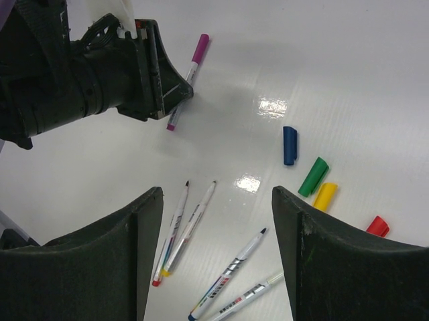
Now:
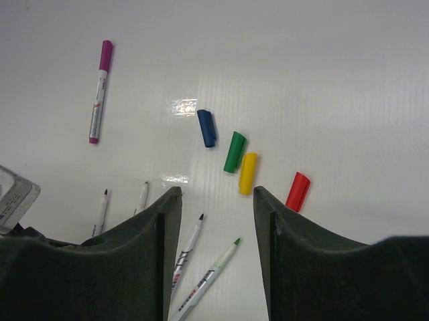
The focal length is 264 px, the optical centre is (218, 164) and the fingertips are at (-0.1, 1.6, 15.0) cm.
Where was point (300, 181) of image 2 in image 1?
[379, 225]
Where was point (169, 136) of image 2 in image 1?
[248, 143]
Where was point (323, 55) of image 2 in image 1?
out of view
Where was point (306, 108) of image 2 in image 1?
[403, 153]
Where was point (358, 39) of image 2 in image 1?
out of view
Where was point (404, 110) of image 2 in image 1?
out of view
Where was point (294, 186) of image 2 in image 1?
[371, 229]
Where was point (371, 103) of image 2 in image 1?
out of view
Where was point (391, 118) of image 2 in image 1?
out of view
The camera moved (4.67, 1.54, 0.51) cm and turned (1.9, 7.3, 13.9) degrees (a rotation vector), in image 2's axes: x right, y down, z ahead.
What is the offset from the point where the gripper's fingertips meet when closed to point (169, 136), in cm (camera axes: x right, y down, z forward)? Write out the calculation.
Same point in image 1: (248, 143)
Lens distortion: small
With the camera's turn undone = (248, 143) rotated by (-1.9, -7.3, -13.9) degrees = (210, 149)
Parallax in x = 210 - 169 = 41 px
Pixels from centre = 210 - 218 = -8 px
Depth = (focal length * move right - pixels from centre * move ahead) / parallax = (264 * 4.67 - (-8) * 0.51) / 41 = (1232.88 - (-4.08)) / 41 = 1236.96 / 41 = 30.2 cm
Right of the camera = (x - centre x) * depth / focal length = (169 - 218) * 30.2 / 264 = -5.6 cm
Down from the camera = (y - centre y) * depth / focal length = (136 - 164) * 30.2 / 264 = -3.2 cm
From the fingertips = (right, down, depth) - fingertips = (-5.6, -3.2, 30.2) - (-0.1, 1.6, 15.0) = (-5.5, -4.8, 15.2) cm
Between the fingers? no
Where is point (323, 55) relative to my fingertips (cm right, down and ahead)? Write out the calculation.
Same point in image 1: out of view, so can't triangulate
Depth by eye: about 25.0 cm
Right of the camera: about 10.0 cm
Down from the camera: about -10.5 cm
From the fingertips = (right, down, depth) - fingertips = (10.0, -10.5, 25.0) - (-0.1, 1.6, 15.0) = (10.1, -12.1, 10.0) cm
Between the fingers? no
